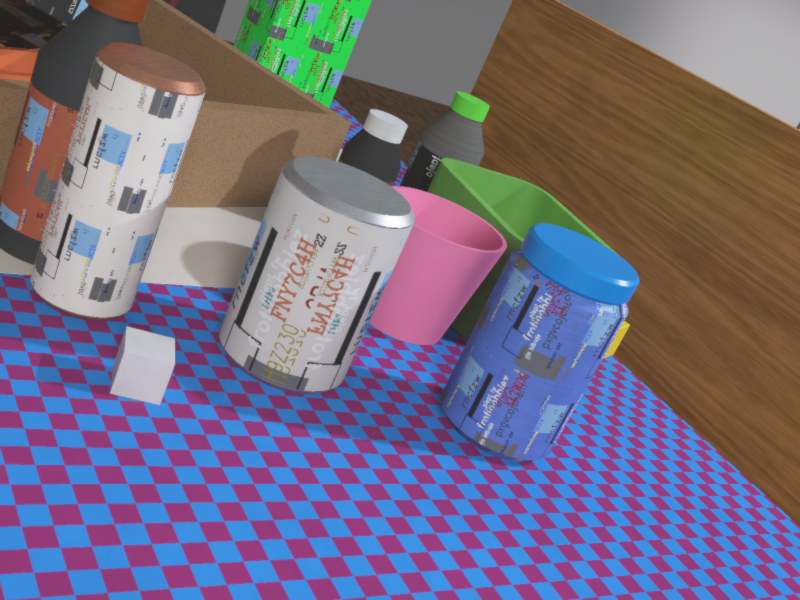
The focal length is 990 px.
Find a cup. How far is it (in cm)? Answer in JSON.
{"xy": [435, 269], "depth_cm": 61.1}
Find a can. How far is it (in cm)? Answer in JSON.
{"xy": [116, 181], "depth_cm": 47.2}
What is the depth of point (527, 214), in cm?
81.6
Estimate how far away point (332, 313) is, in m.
0.505
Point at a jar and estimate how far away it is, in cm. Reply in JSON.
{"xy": [538, 343], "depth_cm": 52.4}
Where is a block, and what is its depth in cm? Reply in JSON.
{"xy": [143, 366], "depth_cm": 45.7}
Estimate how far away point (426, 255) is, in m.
0.607
